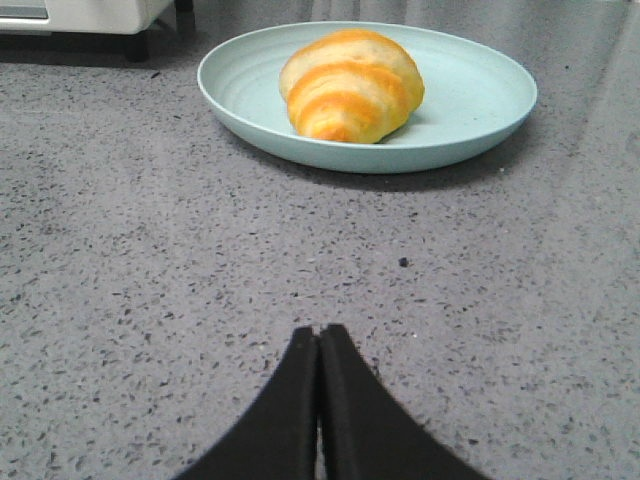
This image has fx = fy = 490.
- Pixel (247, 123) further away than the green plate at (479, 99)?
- No
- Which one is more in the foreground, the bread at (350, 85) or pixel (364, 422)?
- Pixel (364, 422)
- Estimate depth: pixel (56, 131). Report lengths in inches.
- Approximately 11.3 in
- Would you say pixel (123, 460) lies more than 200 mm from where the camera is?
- No
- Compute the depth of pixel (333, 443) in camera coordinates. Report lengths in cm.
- Approximately 7.6 cm
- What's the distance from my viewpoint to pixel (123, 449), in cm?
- Approximately 13.8 cm
